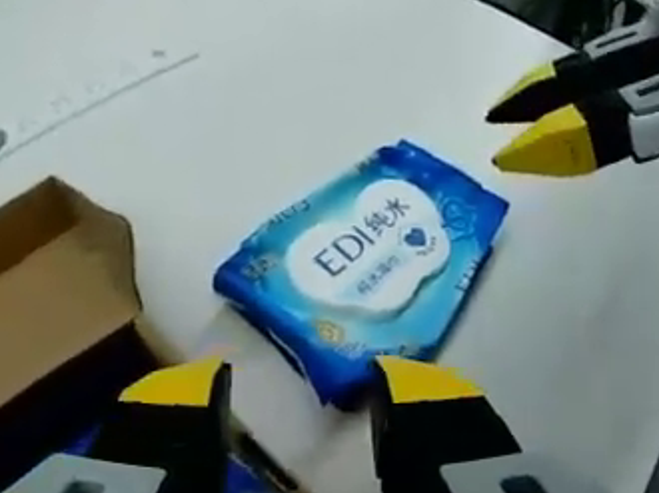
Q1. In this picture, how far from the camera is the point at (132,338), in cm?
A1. About 15.6 cm

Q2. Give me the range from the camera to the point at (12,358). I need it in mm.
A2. About 191 mm

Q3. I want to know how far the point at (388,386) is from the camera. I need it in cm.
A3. About 10.1 cm

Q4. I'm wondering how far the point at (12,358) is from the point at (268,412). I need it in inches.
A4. About 6.0 in

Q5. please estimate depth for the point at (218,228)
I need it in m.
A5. About 0.286 m

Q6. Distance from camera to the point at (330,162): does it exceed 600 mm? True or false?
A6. False

